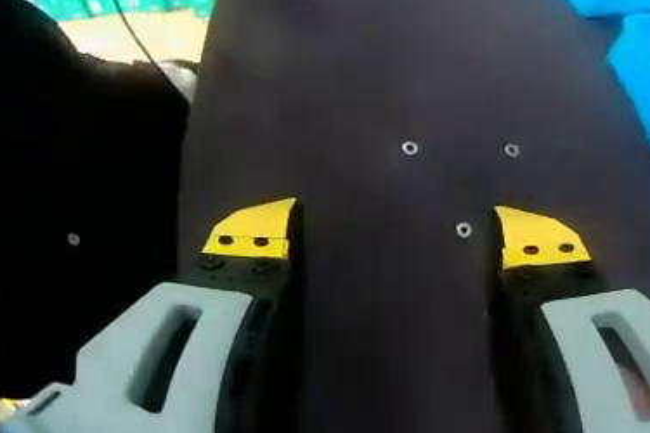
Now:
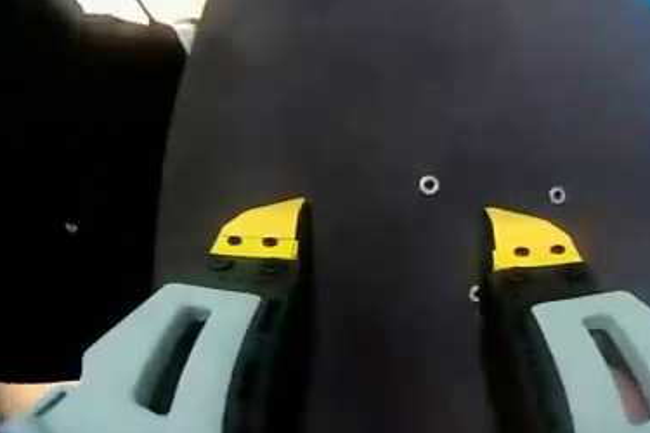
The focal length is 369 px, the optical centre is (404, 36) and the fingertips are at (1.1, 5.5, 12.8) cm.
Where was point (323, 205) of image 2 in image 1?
[315, 205]
